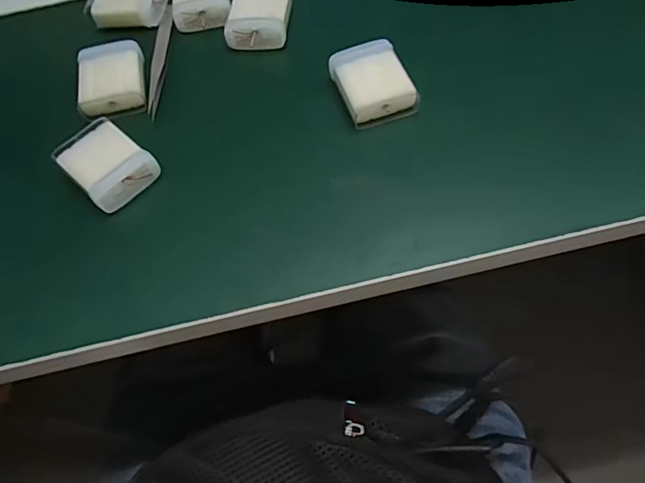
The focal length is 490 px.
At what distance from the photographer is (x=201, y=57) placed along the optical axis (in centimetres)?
34.6

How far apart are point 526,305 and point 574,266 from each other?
9.7 centimetres

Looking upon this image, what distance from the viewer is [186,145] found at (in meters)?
0.31

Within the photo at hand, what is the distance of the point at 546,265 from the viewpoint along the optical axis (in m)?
0.81

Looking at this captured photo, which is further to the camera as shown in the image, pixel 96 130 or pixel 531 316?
pixel 531 316

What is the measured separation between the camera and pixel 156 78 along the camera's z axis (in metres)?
0.33

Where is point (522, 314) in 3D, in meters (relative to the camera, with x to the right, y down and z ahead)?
(0.336, 0.123, 0.821)

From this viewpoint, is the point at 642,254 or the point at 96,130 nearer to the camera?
the point at 96,130

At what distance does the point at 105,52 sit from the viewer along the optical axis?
32.4 centimetres

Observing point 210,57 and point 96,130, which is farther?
point 210,57

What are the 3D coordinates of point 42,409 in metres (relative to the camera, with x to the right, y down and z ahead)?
(-0.549, 0.330, 0.950)

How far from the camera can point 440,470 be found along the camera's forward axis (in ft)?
0.96

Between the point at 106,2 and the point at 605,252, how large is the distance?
75.8 centimetres

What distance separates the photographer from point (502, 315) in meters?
0.83

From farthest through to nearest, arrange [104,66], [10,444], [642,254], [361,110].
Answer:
[10,444] → [642,254] → [104,66] → [361,110]

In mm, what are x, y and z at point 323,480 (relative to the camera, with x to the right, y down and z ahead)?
(0, 145, 297)

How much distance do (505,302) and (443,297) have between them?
0.37 meters

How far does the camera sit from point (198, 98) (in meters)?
0.33

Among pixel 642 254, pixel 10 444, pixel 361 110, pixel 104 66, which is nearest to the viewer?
pixel 361 110

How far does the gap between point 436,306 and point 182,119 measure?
32.6 cm

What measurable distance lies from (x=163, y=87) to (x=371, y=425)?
0.885ft

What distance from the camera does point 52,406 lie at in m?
0.95

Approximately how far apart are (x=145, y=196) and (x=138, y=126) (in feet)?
0.16
